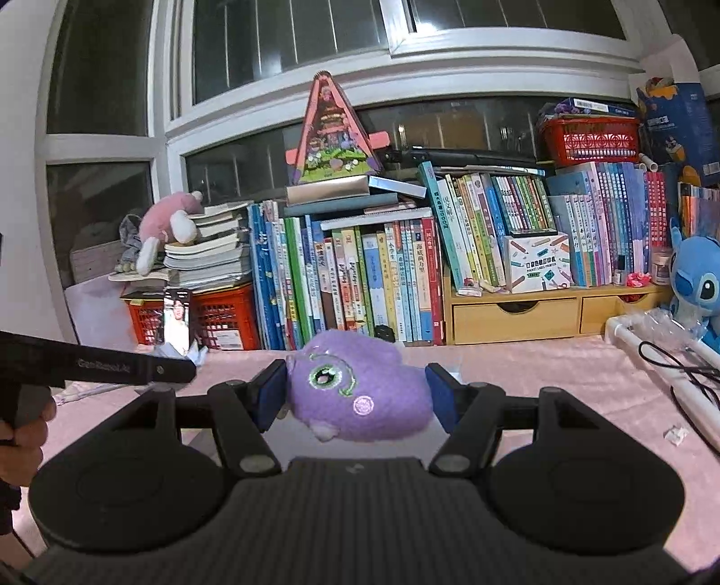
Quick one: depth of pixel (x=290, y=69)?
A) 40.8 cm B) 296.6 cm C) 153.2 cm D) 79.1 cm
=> D) 79.1 cm
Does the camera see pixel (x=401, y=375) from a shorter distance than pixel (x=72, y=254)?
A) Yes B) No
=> A) Yes
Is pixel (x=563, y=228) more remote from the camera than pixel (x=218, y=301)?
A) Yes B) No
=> B) No
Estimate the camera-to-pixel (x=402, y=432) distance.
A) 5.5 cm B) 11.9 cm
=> B) 11.9 cm
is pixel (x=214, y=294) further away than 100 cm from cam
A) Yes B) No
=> B) No
